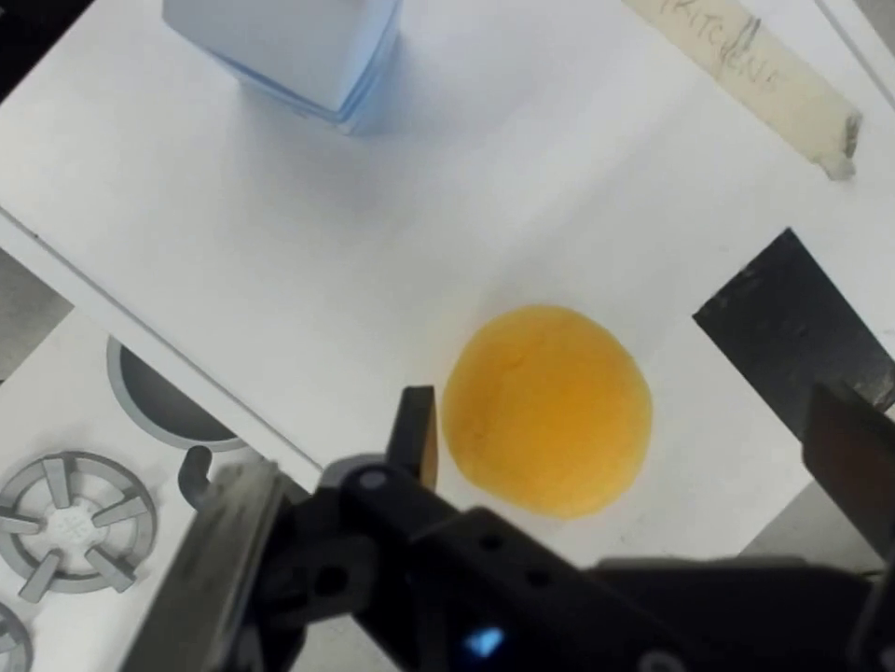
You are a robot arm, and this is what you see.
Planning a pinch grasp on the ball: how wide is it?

6.6 centimetres.

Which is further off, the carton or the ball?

The ball.

